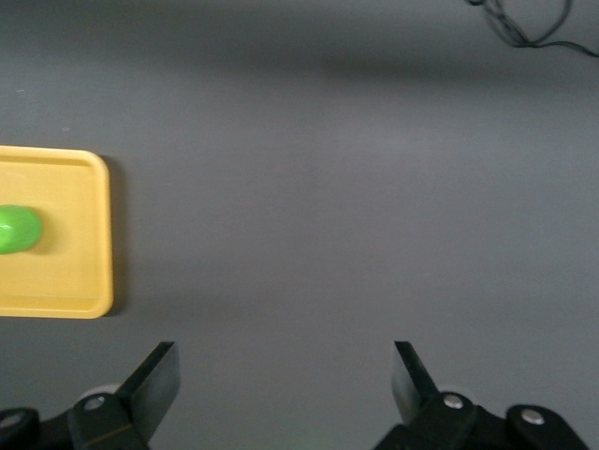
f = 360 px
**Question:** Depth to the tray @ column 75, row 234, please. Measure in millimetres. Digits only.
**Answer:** 578

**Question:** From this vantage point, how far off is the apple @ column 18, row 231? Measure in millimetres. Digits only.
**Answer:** 520

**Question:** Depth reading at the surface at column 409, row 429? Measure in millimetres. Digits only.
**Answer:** 88

